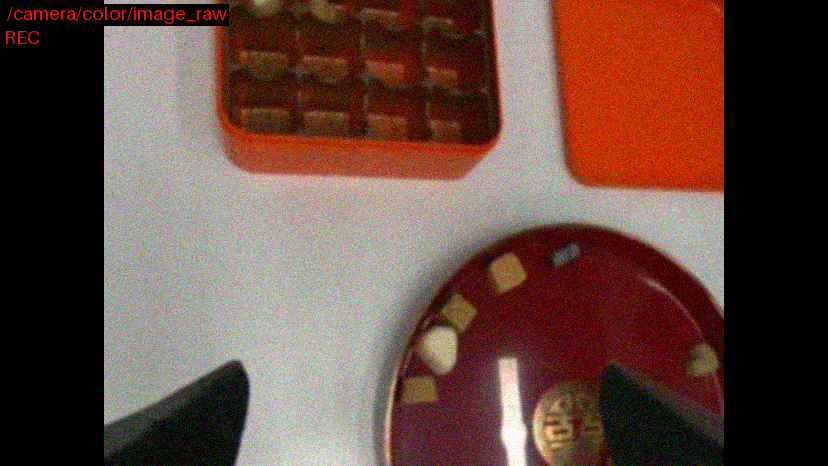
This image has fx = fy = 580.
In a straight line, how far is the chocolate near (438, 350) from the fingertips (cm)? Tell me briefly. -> Estimated at 24.9 cm.
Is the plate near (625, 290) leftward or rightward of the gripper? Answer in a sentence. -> It's right for the plate near (625, 290).
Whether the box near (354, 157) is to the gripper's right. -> No.
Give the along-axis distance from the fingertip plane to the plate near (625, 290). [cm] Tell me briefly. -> 22.3 cm along the approach axis.
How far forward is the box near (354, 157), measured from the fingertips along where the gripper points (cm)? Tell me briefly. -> 23.8 cm more.
